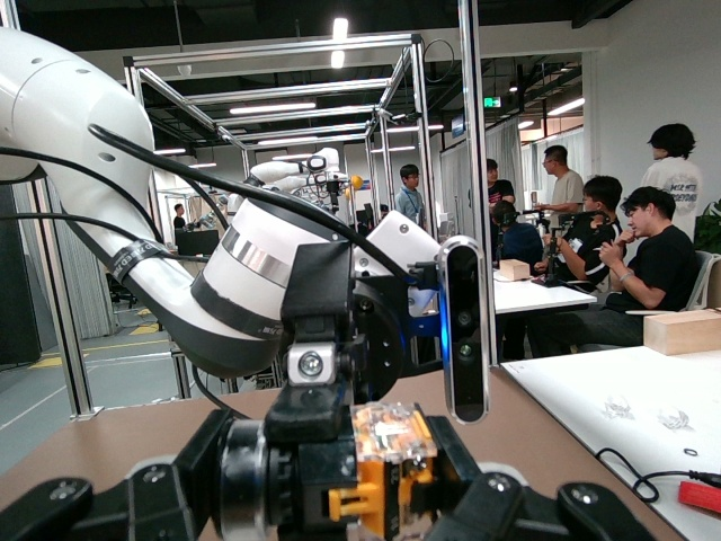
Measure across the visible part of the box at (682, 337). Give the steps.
True span ≈ 11.9 cm
Endpoints: (680, 313), (684, 353)
Span in the image = √((684 - 680)² + (353 - 313)²) = 40 px
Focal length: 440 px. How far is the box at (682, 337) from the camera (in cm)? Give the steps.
Distance = focal length · true span / span in the image = 440 · 11.9 / 40 = 130.9 cm
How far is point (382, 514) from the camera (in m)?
0.12
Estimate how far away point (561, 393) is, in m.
1.06
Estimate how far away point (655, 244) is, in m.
2.10
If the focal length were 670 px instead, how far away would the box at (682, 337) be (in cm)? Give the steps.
Distance = focal length · true span / span in the image = 670 · 11.9 / 40 = 199.3 cm
